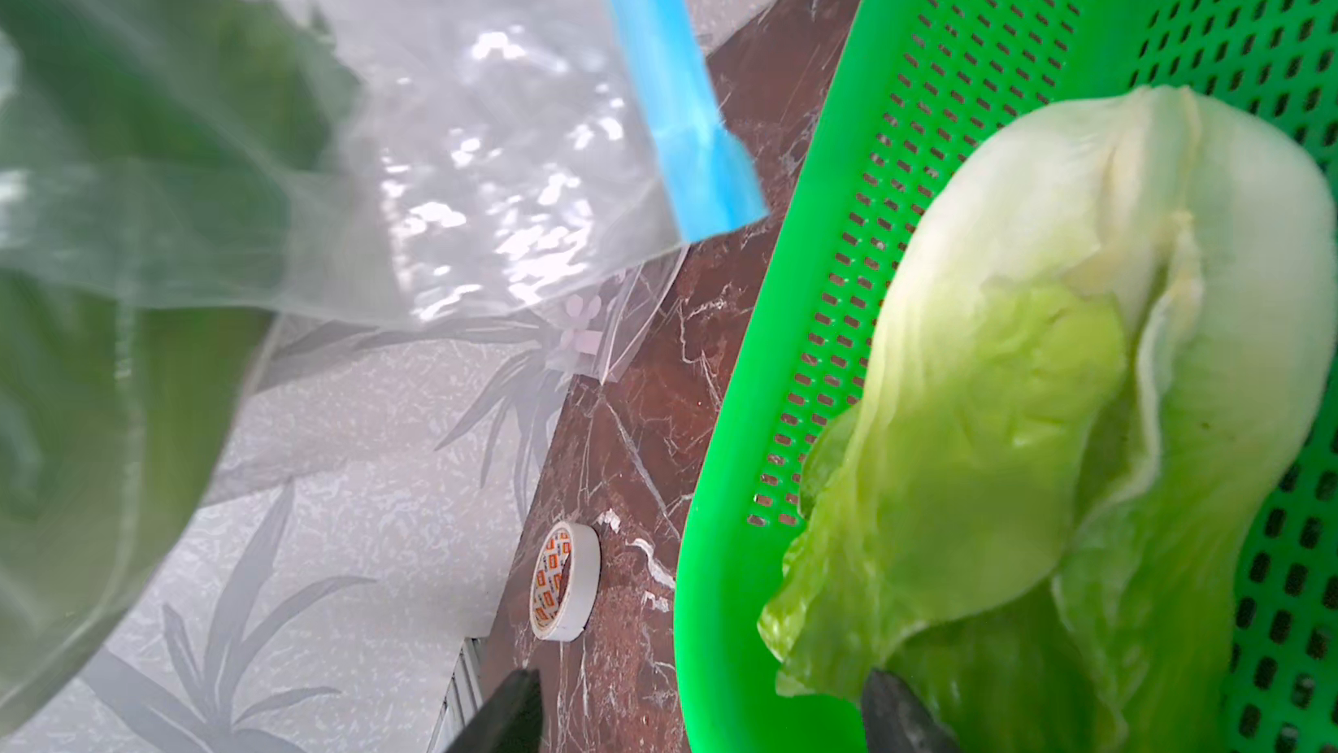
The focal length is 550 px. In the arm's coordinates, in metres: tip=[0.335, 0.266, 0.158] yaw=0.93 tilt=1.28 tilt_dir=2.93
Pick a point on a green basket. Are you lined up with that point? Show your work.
Green basket: pixel (1306, 2)
Spot straight below the gripper: (842, 709)
Error right in the image ≈ 0.133 m
Error up in the image ≈ 0.180 m
Image right, in the arm's axes = (cos(yaw), sin(yaw)) = (cos(0.93), sin(0.93)) = (0.598, 0.802)
Image up, in the arm's axes = (-sin(yaw), cos(yaw)) = (-0.802, 0.598)
Move = error right × image right + error up × image up = 0.133 × (0.598, 0.802) + 0.180 × (-0.802, 0.598) = (-0.065, 0.214) m
Target = tip + move = (0.335, 0.266) + (-0.065, 0.214) = (0.270, 0.480) m
Length of the move = √((-0.065)² + 0.214²) = 0.224 m
Lined up (within 0.02 m)? 0.224 ≥ 0.02, so no
